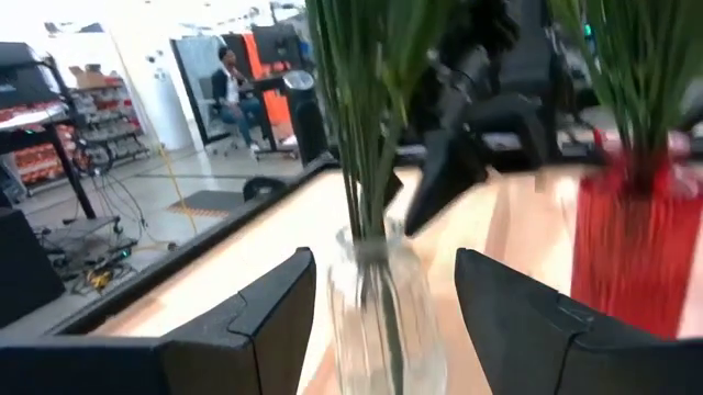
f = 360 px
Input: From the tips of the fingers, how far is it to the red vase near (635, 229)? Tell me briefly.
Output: I estimate 14.5 centimeters.
